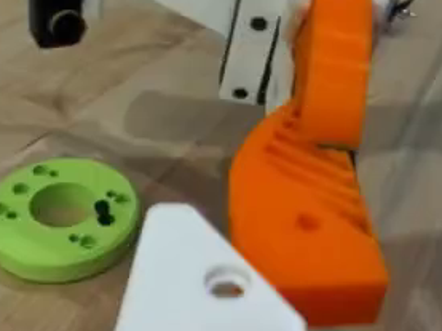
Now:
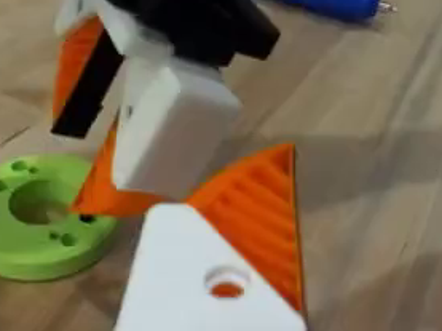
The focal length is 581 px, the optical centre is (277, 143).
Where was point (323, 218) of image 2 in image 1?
hidden
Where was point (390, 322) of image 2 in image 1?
[405, 327]
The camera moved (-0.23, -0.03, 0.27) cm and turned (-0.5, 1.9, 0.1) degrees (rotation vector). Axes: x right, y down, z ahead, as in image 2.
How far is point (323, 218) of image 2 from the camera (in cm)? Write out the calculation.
In image 1: hidden, so can't triangulate
Depth by eye ~ 40.1 cm
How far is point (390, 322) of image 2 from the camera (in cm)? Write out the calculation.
In image 1: (405, 327)
Lens distortion: small
Without the rotation = (405, 327) rotated by (0.5, -1.9, -0.1) degrees = (385, 320)
Disparity in x = 385 - 390 = -5 px, too small to triangulate
Depth by eye ~ 34.4 cm
